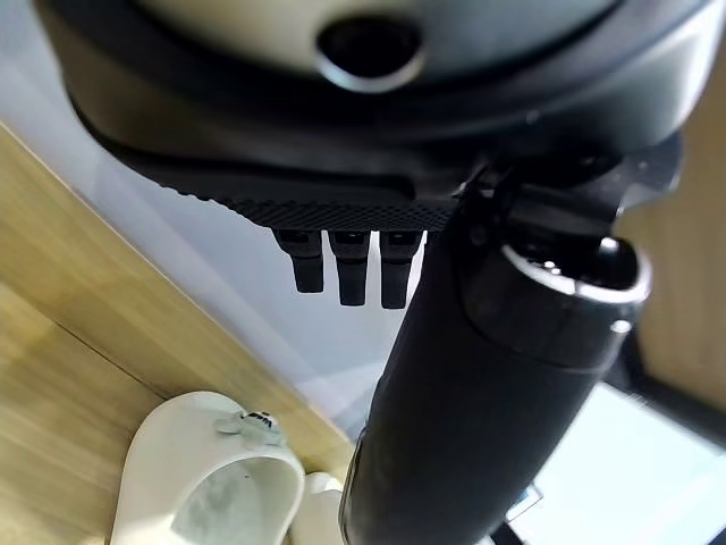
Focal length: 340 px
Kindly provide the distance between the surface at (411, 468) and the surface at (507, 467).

20 mm

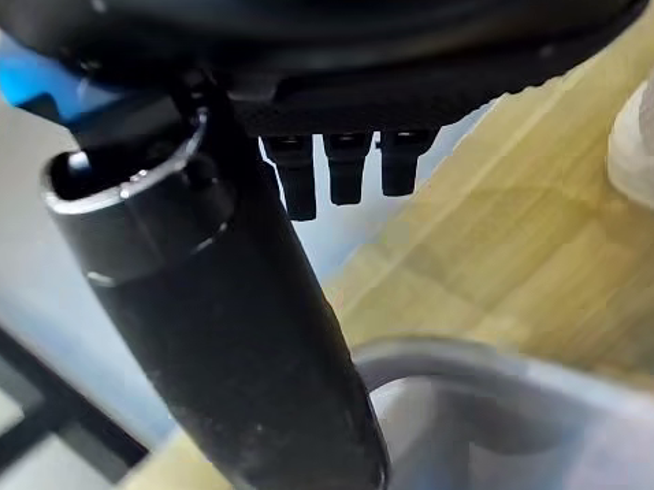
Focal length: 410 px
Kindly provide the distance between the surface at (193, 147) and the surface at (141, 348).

32 mm

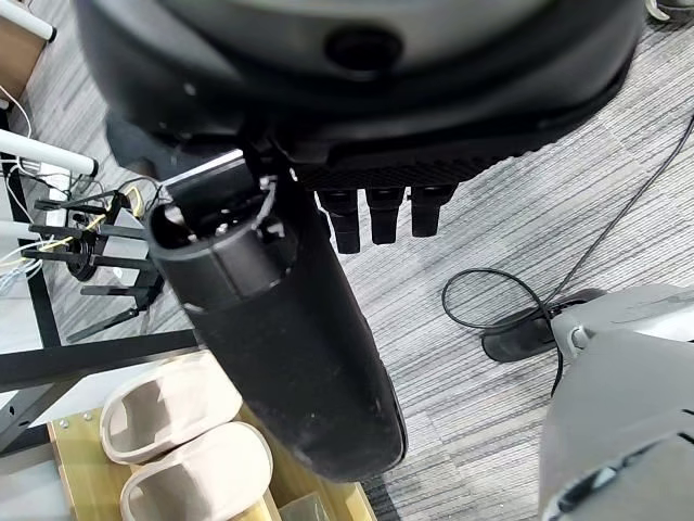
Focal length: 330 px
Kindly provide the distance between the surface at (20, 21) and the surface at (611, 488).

1677 mm

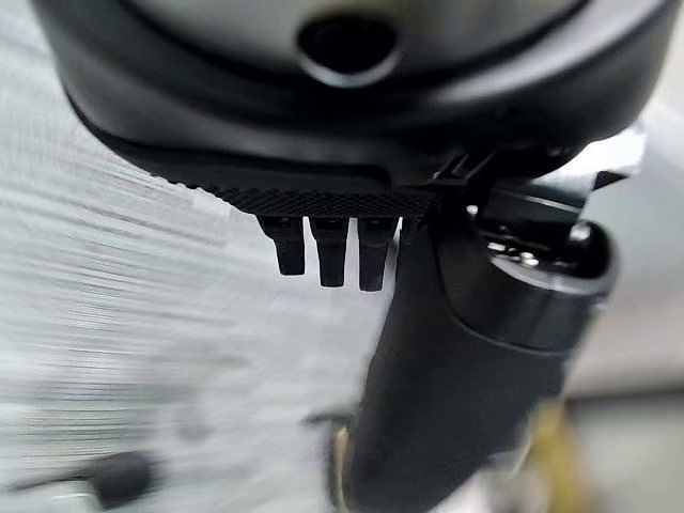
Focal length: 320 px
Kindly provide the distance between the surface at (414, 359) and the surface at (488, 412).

18 mm

